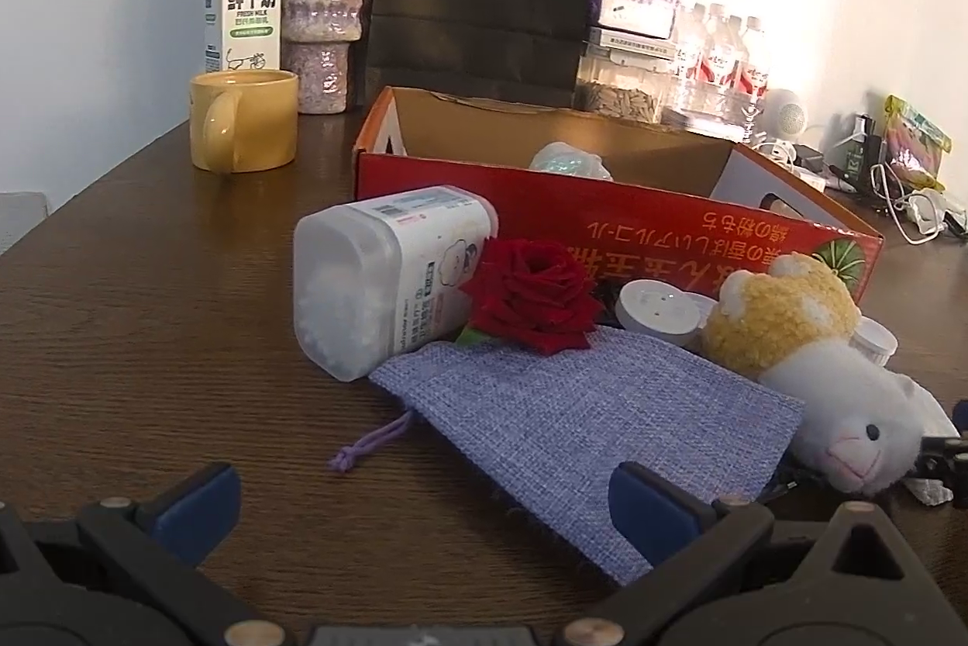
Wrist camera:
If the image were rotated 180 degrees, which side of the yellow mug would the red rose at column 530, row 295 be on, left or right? left
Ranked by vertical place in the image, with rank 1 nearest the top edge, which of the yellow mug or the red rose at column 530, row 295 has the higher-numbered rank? the red rose
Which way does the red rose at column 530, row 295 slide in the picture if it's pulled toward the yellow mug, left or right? left
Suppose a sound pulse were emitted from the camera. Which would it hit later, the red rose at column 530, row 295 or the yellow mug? the yellow mug
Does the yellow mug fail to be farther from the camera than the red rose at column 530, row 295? no
